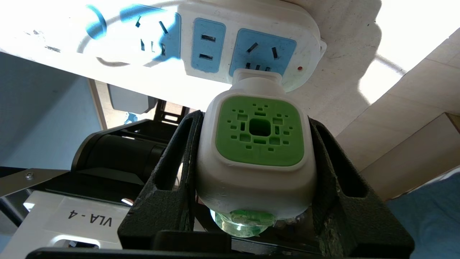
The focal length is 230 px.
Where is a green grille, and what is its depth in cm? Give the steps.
Location: (259, 137)
Opposite edges: (217, 126), (302, 135)
Size in pixels = sqrt((302 - 217)**2 + (135 - 126)**2) = 85 px
True size ~ 3.8 cm
Distance from the camera = focal length * true size / size in pixels = 230 * 3.8 / 85 = 10.3 cm
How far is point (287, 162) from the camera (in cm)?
9.8
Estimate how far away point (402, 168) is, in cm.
127.0
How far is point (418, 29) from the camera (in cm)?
15.2
